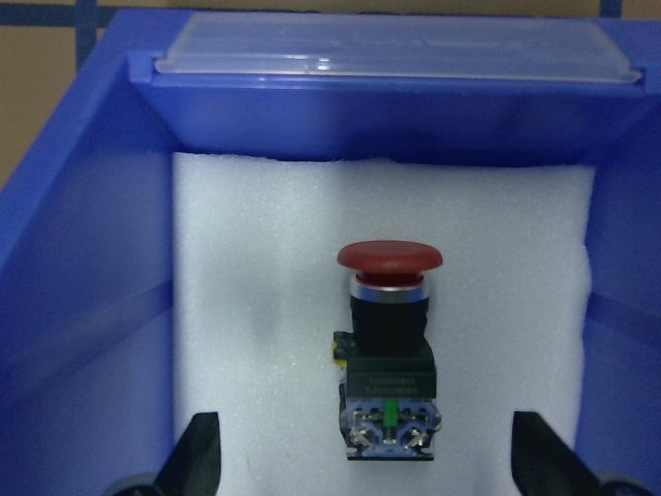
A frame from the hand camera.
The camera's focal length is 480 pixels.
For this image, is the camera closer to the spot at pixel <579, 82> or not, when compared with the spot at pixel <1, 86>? Yep
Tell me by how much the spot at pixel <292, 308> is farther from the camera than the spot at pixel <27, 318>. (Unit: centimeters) Around 9.0 cm
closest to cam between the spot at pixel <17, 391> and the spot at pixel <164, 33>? The spot at pixel <17, 391>
